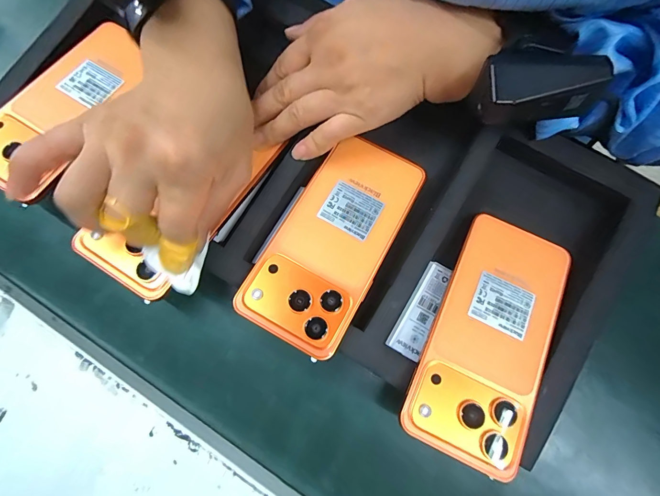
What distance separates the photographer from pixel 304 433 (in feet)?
0.848

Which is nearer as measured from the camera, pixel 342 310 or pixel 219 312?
pixel 342 310

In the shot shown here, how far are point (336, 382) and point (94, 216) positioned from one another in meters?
0.195

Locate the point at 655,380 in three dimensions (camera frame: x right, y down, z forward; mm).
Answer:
(236, 96, 256)

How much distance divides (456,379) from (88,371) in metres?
0.254

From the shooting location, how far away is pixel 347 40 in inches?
8.86

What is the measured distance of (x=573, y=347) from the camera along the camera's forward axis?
23.5cm

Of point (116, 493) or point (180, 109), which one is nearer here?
point (180, 109)

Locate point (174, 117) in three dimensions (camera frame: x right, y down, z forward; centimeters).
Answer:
(-7.9, -6.7, 18.0)

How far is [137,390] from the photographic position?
248mm

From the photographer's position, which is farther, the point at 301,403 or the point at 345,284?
the point at 301,403

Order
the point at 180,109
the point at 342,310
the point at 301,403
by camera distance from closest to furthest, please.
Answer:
the point at 180,109 → the point at 342,310 → the point at 301,403

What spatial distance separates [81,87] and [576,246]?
0.401 metres

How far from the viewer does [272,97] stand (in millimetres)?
259

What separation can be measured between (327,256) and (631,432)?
25.2 cm

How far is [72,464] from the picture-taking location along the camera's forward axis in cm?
24.1

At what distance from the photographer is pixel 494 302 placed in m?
0.243

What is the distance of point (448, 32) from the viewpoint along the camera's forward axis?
220 mm

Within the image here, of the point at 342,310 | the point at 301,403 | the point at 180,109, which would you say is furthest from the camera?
the point at 301,403

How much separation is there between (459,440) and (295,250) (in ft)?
0.518

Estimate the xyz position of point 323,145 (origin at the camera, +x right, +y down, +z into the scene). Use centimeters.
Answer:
(-0.5, -7.3, 25.1)

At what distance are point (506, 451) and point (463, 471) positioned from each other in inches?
2.26

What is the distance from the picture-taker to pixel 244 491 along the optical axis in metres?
0.235
